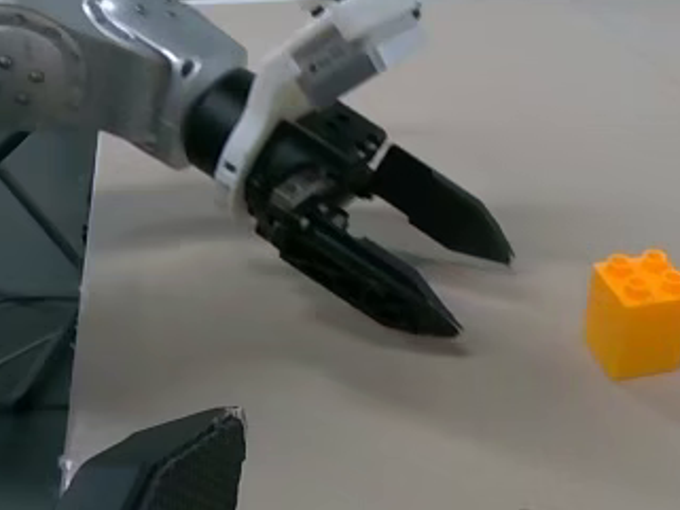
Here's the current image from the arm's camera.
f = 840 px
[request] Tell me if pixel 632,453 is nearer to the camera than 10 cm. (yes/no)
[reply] no
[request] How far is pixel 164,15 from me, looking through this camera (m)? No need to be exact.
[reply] around 0.36 m
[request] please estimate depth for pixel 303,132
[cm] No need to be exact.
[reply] around 34 cm
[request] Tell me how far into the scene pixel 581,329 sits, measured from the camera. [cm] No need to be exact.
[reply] around 34 cm
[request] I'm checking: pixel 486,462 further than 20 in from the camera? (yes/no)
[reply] no
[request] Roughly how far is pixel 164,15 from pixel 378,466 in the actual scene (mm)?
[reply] around 204 mm
